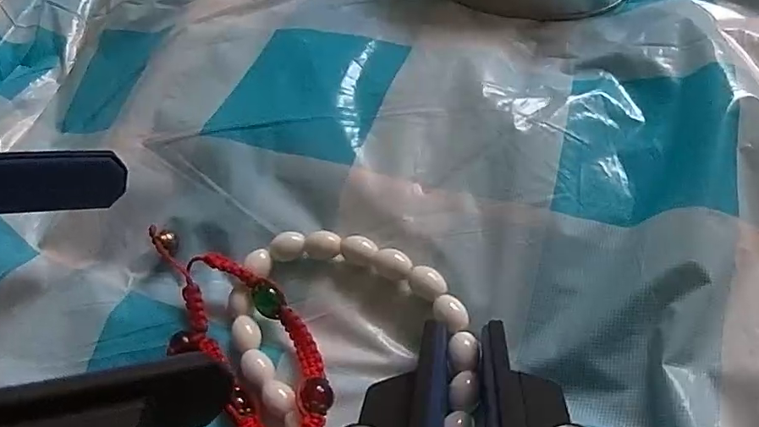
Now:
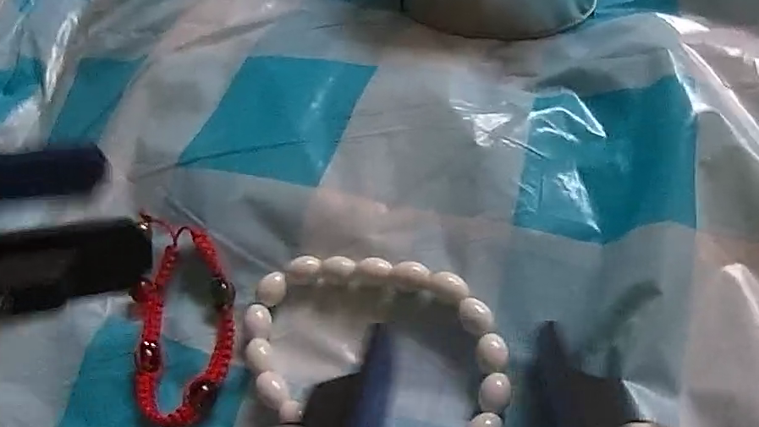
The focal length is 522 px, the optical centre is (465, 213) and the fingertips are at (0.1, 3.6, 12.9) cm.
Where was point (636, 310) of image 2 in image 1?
[679, 297]
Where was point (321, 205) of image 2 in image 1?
[356, 184]
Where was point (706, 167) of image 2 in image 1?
[746, 154]
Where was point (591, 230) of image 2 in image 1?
[630, 216]
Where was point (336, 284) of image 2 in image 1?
[357, 265]
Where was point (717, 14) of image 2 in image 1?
[753, 3]
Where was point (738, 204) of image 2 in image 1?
out of view
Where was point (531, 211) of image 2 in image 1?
[570, 197]
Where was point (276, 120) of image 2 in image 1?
[307, 94]
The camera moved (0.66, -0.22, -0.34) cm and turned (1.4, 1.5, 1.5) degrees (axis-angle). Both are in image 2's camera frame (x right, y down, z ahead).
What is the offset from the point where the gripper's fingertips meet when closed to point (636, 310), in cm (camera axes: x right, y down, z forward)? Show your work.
Same point in image 1: (679, 297)
Lens distortion: too large to triangulate
Estimated depth ≈ 11.9 cm
Right of the camera ≈ 4.1 cm
Down from the camera ≈ 2.3 cm
Offset = (right, down, depth) − fingertips = (4.1, 2.3, 11.9) − (0.1, 3.6, 12.9) = (4.0, -1.3, -1.0) cm
Between the fingers? maybe
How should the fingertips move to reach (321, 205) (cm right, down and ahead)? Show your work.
Same point in image 1: (356, 184)
Lens distortion: too large to triangulate
Estimated depth ≈ 14.6 cm
Right of the camera ≈ -4.2 cm
Down from the camera ≈ -0.2 cm
Offset = (right, down, depth) − fingertips = (-4.2, -0.2, 14.6) − (0.1, 3.6, 12.9) = (-4.3, -3.8, 1.7) cm
Between the fingers? no
